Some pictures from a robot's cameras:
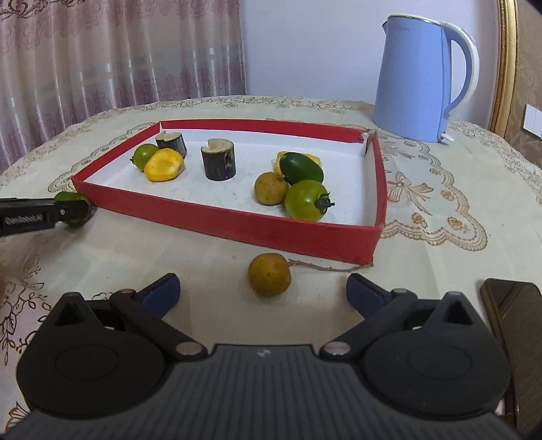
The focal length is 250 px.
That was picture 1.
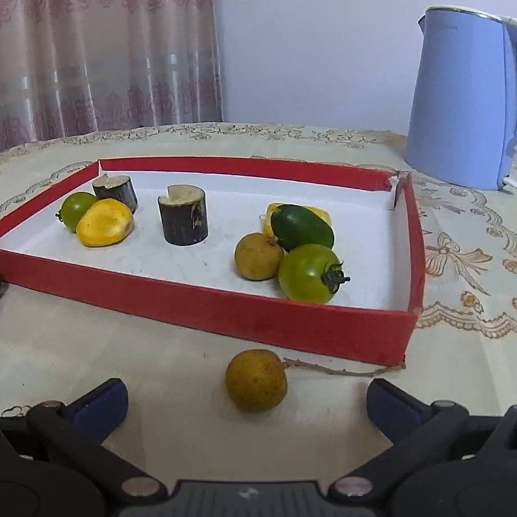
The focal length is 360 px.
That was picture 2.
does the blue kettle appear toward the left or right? right
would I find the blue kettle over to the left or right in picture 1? right
